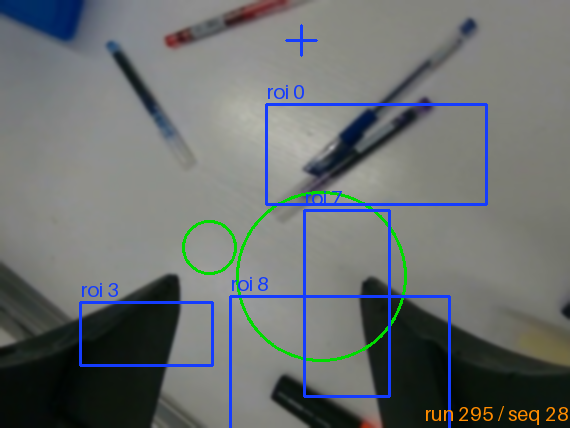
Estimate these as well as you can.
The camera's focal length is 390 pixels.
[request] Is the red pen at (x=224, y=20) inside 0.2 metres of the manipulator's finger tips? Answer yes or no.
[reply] no
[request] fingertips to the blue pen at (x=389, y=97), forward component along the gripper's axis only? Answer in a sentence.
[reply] For the fingertips to be even with the blue pen at (x=389, y=97), the arm must advance 0.173 metres.
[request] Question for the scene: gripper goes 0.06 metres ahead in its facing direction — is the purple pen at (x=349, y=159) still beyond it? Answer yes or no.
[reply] yes
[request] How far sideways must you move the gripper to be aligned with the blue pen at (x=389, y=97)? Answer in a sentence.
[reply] The arm's lateral step to align the jaws with the blue pen at (x=389, y=97) is 0.080 metres right.
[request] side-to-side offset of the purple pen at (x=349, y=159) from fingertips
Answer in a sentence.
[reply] To be in line with the purple pen at (x=349, y=159), the fingertips should slide 0.053 metres right.
